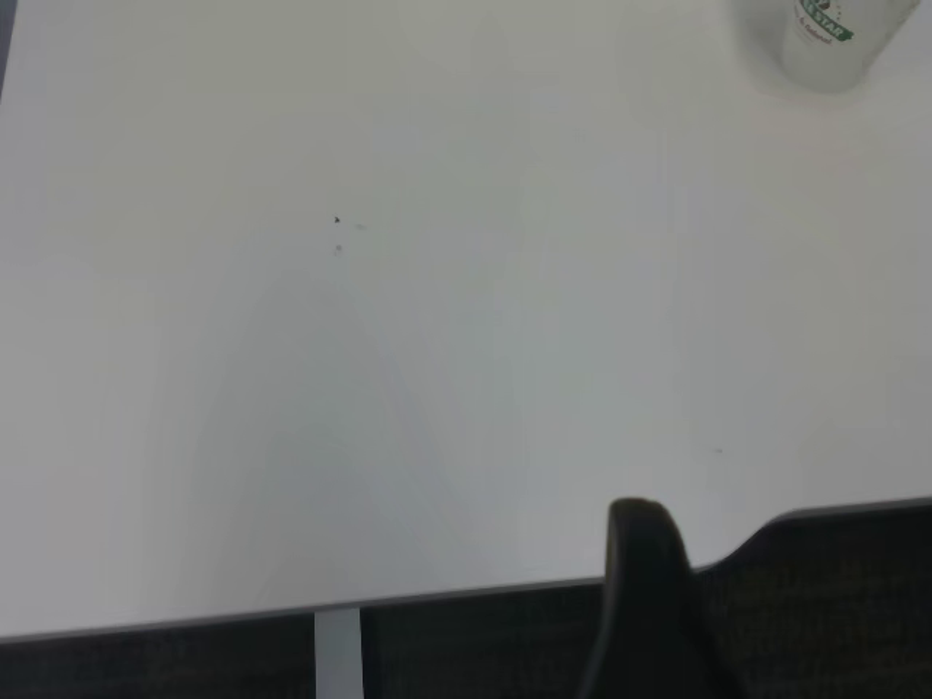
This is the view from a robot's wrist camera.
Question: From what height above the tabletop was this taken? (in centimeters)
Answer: 47.9cm

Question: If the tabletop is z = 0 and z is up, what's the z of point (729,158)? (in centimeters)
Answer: 0.0cm

